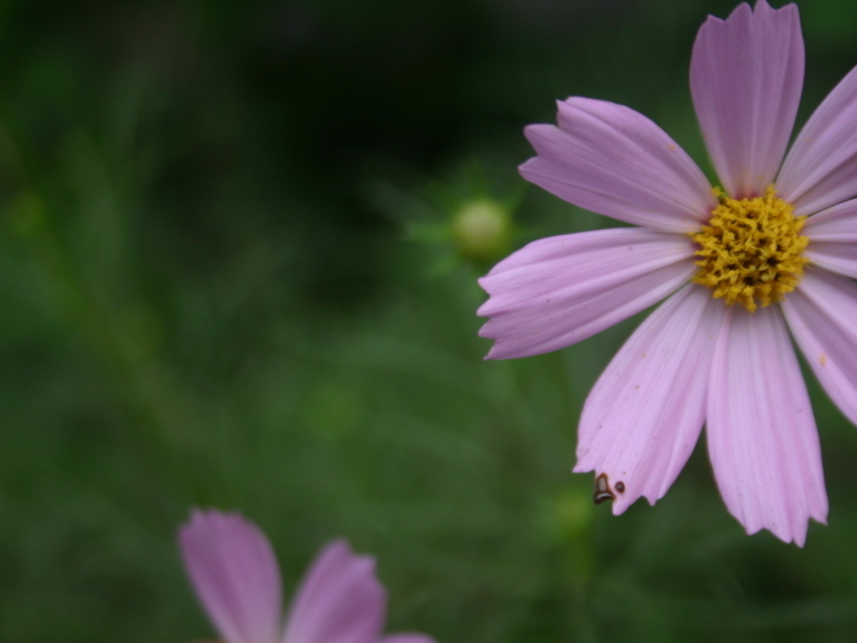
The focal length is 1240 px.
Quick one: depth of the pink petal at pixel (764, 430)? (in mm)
Roughly 148 mm
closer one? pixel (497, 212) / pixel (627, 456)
Pixel (627, 456)
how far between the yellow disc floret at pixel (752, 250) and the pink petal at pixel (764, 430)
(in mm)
Roughly 22 mm
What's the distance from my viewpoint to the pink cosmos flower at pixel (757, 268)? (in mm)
Roughly 153 mm
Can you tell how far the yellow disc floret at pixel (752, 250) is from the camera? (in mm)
Roughly 153 mm
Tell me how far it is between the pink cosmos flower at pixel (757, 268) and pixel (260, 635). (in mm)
Roughly 86 mm
